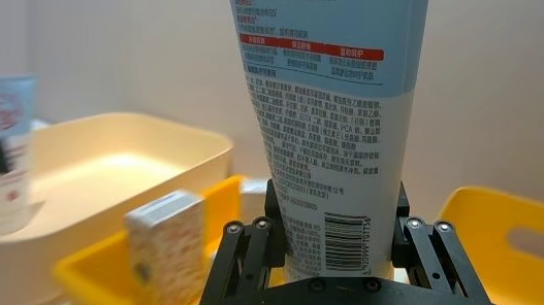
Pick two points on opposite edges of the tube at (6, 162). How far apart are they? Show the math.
Actual size ≈ 17.5 cm
Edges: (6, 77), (6, 233)
Size in the image = 233 − 77 = 156 px
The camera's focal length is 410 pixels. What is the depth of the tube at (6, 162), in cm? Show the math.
Distance from the camera = focal length × actual size / size in the image = 410 × 17.5 / 156 = 46.0 cm
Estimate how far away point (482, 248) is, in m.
0.446
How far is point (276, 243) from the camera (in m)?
0.148
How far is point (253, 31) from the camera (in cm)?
12.5
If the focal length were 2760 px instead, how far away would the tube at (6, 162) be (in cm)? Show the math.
Distance from the camera = focal length × actual size / size in the image = 2760 × 17.5 / 156 = 309.6 cm
